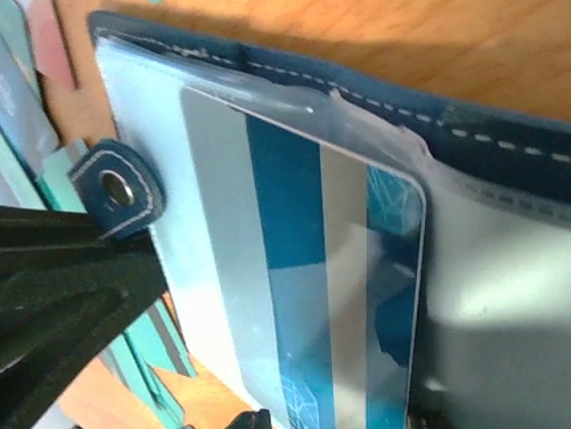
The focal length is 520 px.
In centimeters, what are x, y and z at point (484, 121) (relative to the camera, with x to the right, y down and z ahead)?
(2.5, -1.2, 6.4)

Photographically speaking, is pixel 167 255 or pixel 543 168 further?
pixel 167 255

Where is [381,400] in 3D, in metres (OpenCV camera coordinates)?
(0.018, 0.035, 0.094)

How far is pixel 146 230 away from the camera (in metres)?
0.150

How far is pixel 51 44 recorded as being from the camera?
167mm

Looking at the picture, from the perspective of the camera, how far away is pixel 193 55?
0.344 ft

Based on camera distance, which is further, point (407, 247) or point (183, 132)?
point (183, 132)

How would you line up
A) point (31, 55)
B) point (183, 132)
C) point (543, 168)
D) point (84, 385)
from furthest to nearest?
point (84, 385) > point (31, 55) > point (183, 132) > point (543, 168)

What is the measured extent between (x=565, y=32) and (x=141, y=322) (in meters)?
0.202

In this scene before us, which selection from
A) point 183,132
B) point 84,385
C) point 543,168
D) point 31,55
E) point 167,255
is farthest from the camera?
point 84,385

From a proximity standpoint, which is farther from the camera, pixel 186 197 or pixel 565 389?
pixel 186 197

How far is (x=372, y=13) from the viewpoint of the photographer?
0.073 metres

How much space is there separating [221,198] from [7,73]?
14.4cm

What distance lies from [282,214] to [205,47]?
0.035 metres

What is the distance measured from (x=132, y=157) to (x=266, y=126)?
46 millimetres

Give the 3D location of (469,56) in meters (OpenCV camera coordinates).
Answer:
(0.023, -0.020, 0.064)

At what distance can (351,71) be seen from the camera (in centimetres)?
7.9

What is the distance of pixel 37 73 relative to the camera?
19.1cm

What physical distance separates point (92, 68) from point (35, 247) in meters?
0.053

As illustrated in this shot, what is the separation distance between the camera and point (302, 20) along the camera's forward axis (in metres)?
0.084

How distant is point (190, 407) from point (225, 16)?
18.0cm

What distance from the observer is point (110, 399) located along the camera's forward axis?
0.375m

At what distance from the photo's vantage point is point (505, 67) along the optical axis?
61 millimetres
